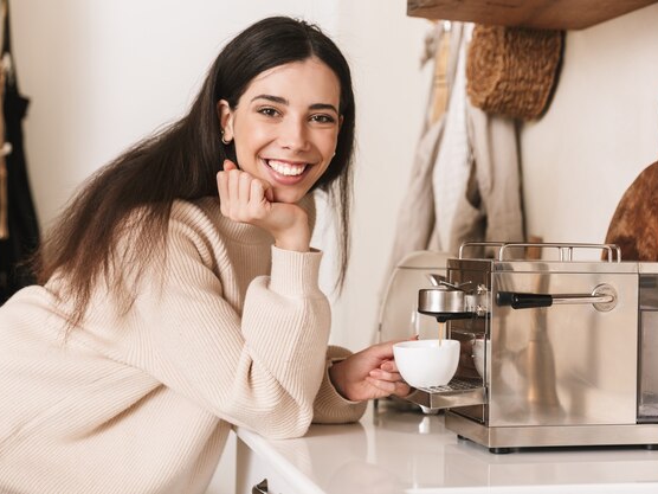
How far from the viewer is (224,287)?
1394mm

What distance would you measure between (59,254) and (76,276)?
10 cm

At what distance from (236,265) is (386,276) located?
0.87m

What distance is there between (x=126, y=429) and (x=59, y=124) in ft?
5.46

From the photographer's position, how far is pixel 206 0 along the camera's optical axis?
290 centimetres

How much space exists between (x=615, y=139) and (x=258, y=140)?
2.12 feet

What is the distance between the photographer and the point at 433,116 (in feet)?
7.20

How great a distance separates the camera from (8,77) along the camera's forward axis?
2613 mm

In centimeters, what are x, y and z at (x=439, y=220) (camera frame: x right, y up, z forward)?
(24, 6, 207)

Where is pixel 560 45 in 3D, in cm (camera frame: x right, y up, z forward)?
(44, 38, 183)

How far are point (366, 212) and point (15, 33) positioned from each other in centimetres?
114

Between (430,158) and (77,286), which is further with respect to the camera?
(430,158)

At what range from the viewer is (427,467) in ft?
3.69

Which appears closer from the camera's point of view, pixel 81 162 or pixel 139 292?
pixel 139 292

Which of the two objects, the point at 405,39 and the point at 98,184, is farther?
the point at 405,39

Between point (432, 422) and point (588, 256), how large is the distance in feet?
1.51

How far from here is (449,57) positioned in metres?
2.15

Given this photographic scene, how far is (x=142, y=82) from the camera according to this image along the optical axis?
2.87 meters

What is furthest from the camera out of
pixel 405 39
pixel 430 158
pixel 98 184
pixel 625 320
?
pixel 405 39

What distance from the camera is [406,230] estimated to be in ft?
7.00

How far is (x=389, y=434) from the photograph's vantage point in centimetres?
134

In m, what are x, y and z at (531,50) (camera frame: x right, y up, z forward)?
(0.38, 0.37, 1.81)

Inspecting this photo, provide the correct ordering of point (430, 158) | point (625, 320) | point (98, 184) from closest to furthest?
point (625, 320), point (98, 184), point (430, 158)
